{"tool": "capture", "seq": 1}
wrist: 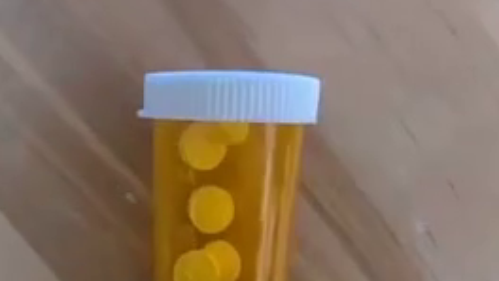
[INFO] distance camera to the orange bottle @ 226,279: 9.2 cm
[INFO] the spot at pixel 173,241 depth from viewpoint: 9.4 cm
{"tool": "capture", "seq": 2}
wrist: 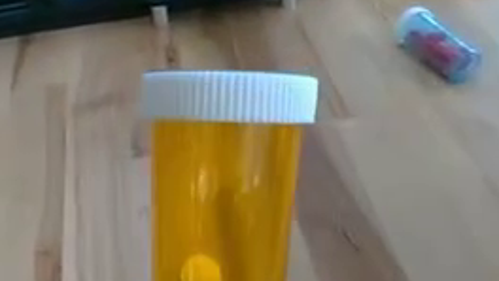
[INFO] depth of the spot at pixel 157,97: 9.2 cm
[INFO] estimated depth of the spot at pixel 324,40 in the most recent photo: 48.6 cm
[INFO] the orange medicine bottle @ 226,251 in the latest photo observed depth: 9.0 cm
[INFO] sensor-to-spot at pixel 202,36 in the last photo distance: 49.8 cm
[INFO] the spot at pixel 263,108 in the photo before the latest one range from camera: 9.0 cm
